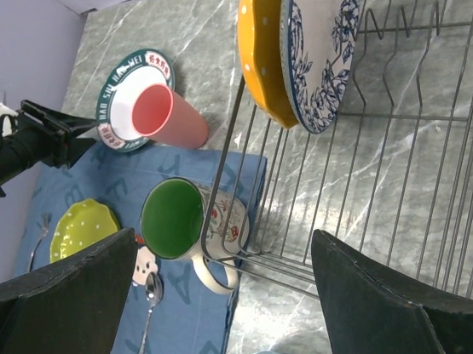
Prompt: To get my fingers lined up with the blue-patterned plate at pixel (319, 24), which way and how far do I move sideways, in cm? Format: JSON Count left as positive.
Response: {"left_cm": -9.2}

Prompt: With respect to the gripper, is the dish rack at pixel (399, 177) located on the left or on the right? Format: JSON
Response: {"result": "right"}

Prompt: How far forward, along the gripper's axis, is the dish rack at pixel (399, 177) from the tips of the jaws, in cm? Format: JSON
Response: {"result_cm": 18.5}

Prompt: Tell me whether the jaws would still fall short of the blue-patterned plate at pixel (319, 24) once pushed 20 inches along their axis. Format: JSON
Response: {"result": false}

